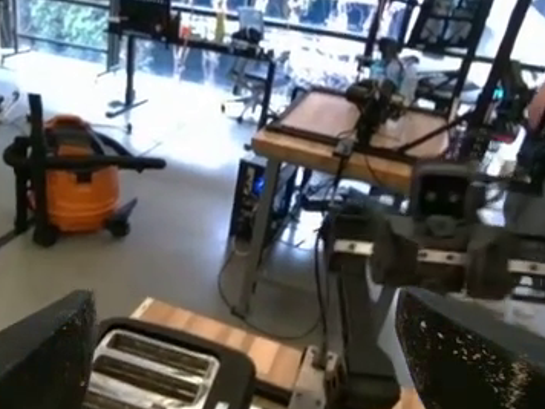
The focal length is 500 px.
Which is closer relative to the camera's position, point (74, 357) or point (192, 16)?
point (74, 357)

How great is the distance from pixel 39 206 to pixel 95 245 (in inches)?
15.44

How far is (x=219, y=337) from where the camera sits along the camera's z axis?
882 millimetres

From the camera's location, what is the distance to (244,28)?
15.766 feet

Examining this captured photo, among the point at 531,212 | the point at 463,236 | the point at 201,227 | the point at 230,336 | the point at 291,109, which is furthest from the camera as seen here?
the point at 201,227

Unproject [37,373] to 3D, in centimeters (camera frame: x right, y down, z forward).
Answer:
(-3.6, 2.6, 7.1)

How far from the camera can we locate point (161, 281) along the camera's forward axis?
2576 mm

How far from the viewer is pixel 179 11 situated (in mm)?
4974

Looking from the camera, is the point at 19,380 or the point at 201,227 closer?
the point at 19,380

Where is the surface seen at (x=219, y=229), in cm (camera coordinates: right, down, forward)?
(-35.1, 16.0, 319.5)

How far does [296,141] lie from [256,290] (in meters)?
0.92

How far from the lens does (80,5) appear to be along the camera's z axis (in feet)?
17.02

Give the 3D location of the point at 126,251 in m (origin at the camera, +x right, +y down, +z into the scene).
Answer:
(-0.853, 0.275, 2.786)

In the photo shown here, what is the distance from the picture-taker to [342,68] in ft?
15.42

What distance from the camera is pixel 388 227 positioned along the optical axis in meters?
0.46

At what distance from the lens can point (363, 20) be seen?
15.494ft

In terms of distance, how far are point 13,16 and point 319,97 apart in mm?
4126

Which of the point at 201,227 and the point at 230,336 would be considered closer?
the point at 230,336

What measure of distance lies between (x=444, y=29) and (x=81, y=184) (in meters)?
2.54

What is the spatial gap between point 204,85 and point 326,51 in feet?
4.75

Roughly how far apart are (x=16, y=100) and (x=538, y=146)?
4.65m

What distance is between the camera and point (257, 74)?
5262 millimetres

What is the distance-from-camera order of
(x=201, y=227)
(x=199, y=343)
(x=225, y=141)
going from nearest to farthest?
(x=199, y=343) < (x=201, y=227) < (x=225, y=141)
